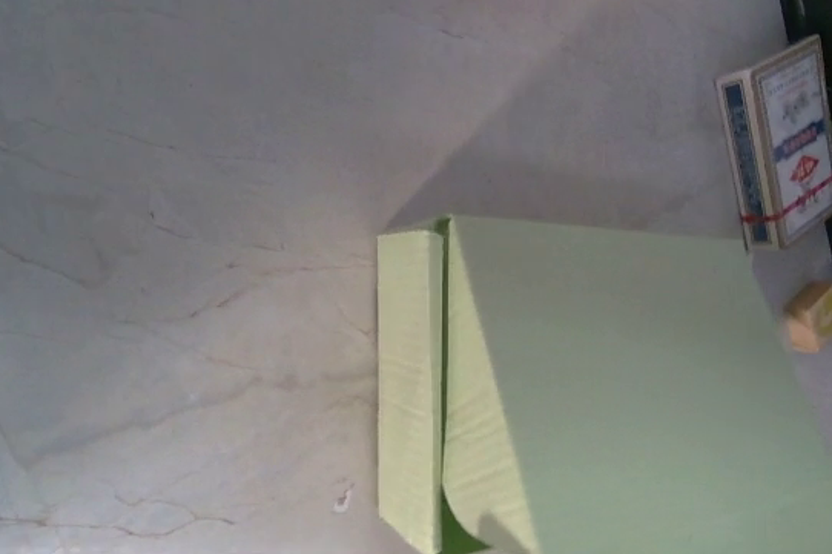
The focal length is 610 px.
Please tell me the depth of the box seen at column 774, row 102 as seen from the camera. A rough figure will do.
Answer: The depth is 28 cm.
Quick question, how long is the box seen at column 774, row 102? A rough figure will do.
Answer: I'd guess 9 cm.
